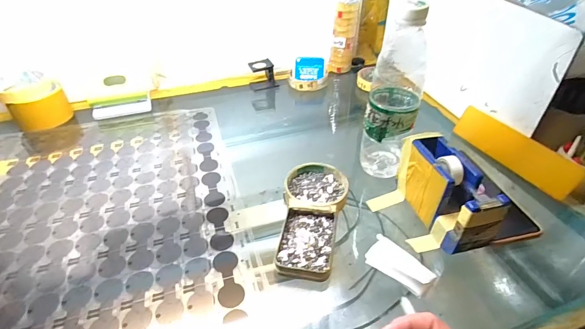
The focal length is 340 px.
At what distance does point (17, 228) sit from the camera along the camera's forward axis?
0.41m

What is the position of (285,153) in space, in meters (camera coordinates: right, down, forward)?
(-0.017, -0.027, 0.838)

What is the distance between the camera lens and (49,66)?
2.068 ft

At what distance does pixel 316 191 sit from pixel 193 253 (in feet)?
0.56

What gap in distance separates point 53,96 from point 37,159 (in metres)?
0.14

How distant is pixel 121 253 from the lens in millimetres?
383

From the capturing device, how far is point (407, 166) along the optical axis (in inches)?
17.03

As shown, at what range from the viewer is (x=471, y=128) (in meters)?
0.56

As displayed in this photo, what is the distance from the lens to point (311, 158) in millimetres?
825

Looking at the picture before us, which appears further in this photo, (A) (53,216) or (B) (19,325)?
(A) (53,216)

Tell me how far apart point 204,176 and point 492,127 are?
1.460 ft

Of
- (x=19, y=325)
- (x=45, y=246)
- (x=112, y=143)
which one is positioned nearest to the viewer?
(x=19, y=325)

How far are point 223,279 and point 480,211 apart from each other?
10.57 inches

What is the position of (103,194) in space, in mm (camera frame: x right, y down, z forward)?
(-255, 40, 459)

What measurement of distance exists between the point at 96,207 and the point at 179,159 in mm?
128

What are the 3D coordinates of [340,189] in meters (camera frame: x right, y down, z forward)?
(0.064, 0.033, 0.454)

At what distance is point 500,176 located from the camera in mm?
574

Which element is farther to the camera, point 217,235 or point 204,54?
point 204,54

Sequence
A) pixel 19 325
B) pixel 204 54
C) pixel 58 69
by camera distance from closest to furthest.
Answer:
pixel 19 325
pixel 58 69
pixel 204 54

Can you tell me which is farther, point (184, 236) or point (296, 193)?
point (296, 193)

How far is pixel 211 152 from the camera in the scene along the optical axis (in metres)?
0.53

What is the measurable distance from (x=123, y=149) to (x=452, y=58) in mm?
579

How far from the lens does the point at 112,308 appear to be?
0.33m
